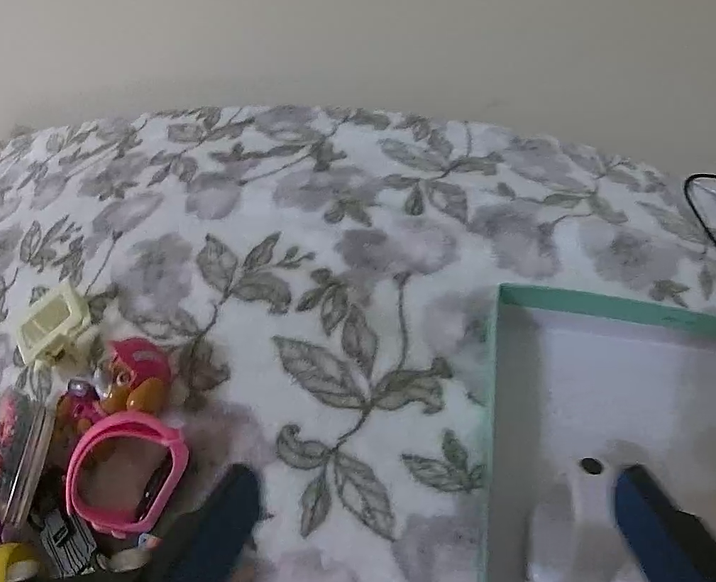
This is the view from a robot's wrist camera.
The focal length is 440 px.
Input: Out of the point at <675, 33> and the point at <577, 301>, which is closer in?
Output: point at <577, 301>
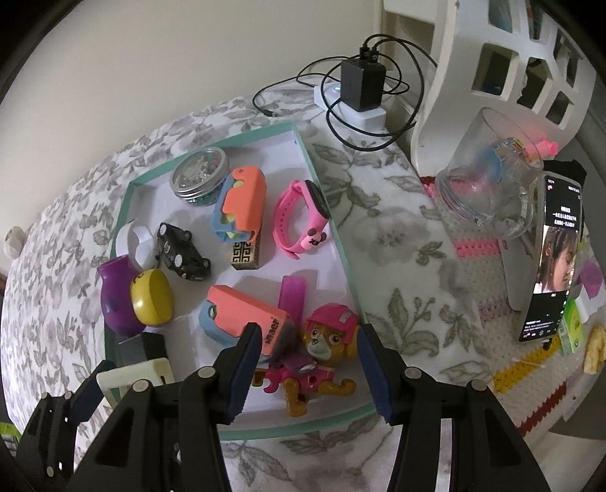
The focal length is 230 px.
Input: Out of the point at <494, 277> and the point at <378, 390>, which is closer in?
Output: point at <378, 390>
